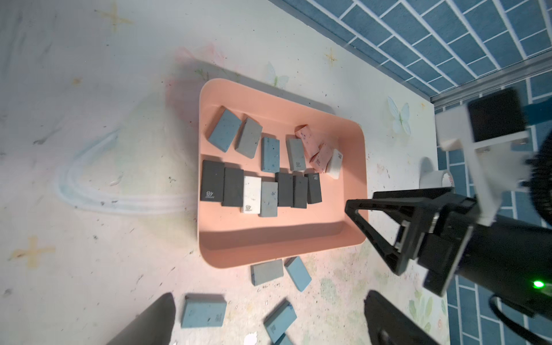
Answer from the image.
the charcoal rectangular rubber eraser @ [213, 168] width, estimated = 0.024 metres
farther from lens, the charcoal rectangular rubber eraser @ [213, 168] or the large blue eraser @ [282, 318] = The large blue eraser
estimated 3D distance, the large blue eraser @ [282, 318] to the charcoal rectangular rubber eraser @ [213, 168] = 0.208 metres
